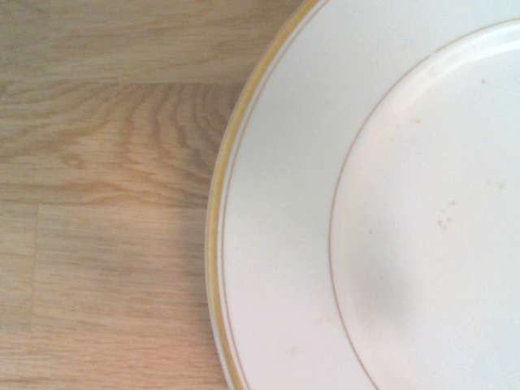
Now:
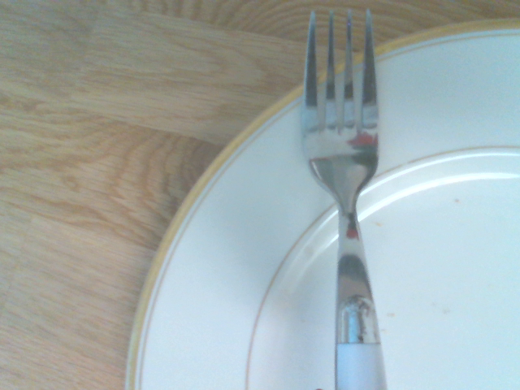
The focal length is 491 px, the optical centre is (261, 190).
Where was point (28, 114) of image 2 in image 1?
[0, 99]
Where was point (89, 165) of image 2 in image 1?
[90, 137]
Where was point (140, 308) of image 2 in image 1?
[209, 259]
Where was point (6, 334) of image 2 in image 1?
[44, 342]
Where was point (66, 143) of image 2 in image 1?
[55, 120]
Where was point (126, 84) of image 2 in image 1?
[107, 42]
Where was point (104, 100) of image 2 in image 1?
[86, 64]
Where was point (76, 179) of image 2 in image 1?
[79, 155]
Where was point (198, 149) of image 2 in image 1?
[207, 94]
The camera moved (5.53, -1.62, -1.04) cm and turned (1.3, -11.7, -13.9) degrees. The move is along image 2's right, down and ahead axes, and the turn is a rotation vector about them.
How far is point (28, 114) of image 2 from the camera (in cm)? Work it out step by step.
In image 1: (0, 99)
Lens distortion: small
Without the rotation = (0, 99) rotated by (-1.3, 11.7, 13.9) degrees = (142, 73)
Disparity in x = 142 − 28 = 114 px
Pixels from centre = 142 − 261 = -119 px
Depth = (focal length × move right − pixels from centre × move ahead) / disparity = (491 × 5.53 − (-119) × (-1.04)) / 114 = (2715.23 − 123.76) / 114 = 2591.47 / 114 = 22.7 cm
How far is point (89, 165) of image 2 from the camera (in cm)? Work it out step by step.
In image 1: (90, 137)
Lens distortion: small
Without the rotation = (90, 137) rotated by (-1.3, 11.7, 13.9) degrees = (211, 124)
Disparity in x = 211 − 89 = 122 px
Pixels from centre = 211 − 261 = -50 px
Depth = (focal length × move right − pixels from centre × move ahead) / disparity = (491 × 5.53 − (-50) × (-1.04)) / 122 = (2715.23 − 52) / 122 = 2663.23 / 122 = 21.8 cm
